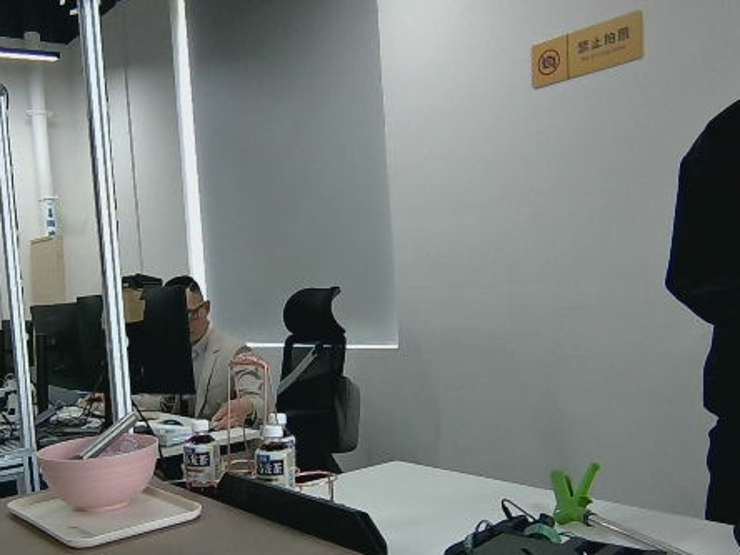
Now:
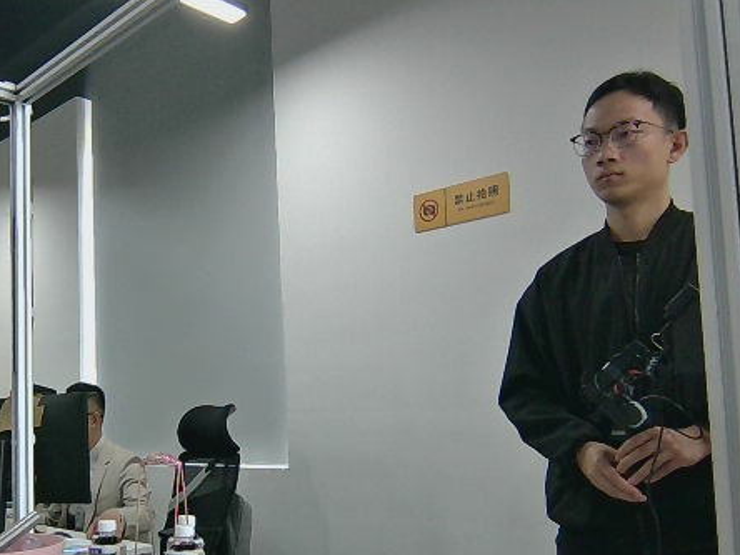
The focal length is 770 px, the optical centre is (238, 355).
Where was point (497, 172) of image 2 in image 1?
[628, 11]
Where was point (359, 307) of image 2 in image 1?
[470, 176]
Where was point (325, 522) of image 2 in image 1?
[437, 401]
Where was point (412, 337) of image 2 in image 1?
[529, 206]
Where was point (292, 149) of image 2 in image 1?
[395, 4]
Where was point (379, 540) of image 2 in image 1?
[492, 419]
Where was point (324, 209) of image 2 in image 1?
[431, 69]
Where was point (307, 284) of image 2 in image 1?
[414, 154]
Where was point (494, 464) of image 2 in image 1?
[617, 339]
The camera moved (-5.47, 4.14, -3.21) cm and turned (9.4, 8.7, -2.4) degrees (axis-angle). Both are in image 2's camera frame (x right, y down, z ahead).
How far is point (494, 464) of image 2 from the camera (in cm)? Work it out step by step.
In image 1: (617, 339)
Lens distortion: small
Without the rotation = (617, 339) rotated by (-9.4, -8.7, 2.4) degrees = (482, 476)
Parallax in x = 482 - 494 = -12 px
Pixels from centre = 482 - 238 = 244 px
Depth = (focal length · move right - pixels from centre · move ahead) / parallax = (770 · (-5.47) - 244 · (-3.21)) / (-12) = (-4211.9 - (-783.24)) / (-12) = -3428.66 / (-12) = 285.7 cm
